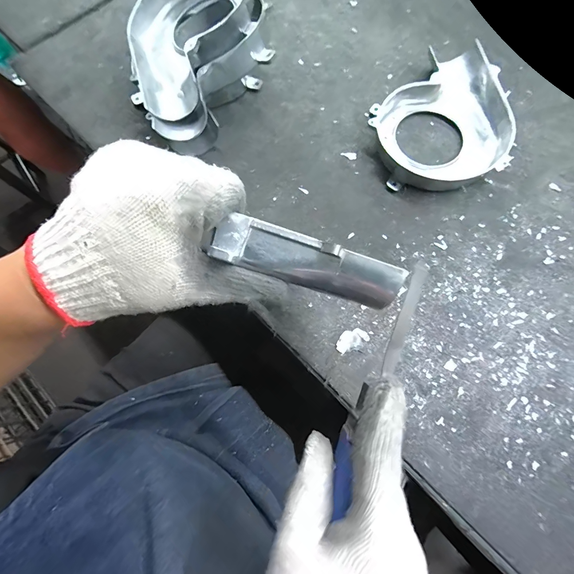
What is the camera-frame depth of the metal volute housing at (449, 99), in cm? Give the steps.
Edge pixels: (428, 47), (469, 183)
Physical span across the view ≈ 16.8 cm
Apparent span = √((469 - 428)² + (183 - 47)²) = 142 px
Focal length ≈ 320 px
Distance = focal length × physical span / apparent span = 320 × 16.8 / 142 = 37.9 cm
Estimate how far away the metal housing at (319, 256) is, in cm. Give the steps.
Edge pixels: (212, 231), (399, 292)
Physical span across the view ≈ 12.6 cm
Apparent span = √((399 - 212)² + (292 - 231)²) = 197 px
Distance = focal length × physical span / apparent span = 320 × 12.6 / 197 = 20.5 cm
